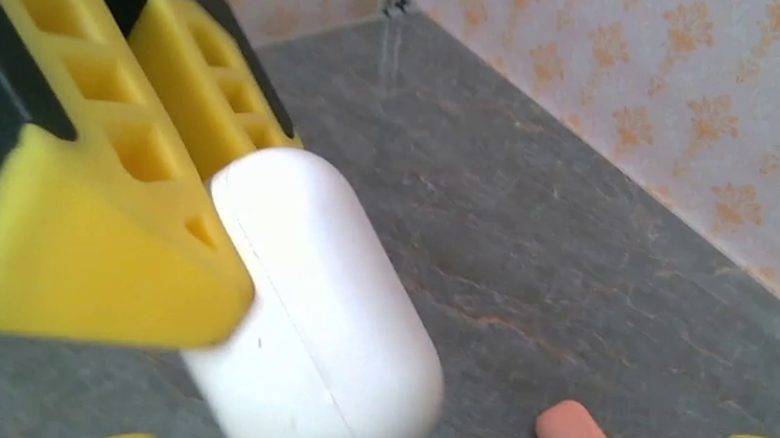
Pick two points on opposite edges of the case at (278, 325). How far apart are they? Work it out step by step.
Physical size ≈ 4.2 cm
Endpoints: (189, 372), (393, 267)
Size in the image = √((393 − 189)² + (372 − 267)²) = 229 px
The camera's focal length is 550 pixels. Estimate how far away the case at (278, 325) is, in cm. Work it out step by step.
Distance from the camera = focal length × physical size ÷ size in the image = 550 × 4.2 ÷ 229 = 10.1 cm
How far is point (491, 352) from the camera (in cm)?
45.7
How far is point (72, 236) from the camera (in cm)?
7.5
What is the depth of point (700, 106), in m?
0.57
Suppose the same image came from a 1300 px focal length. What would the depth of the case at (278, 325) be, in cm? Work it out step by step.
Distance from the camera = focal length × physical size ÷ size in the image = 1300 × 4.2 ÷ 229 = 23.8 cm
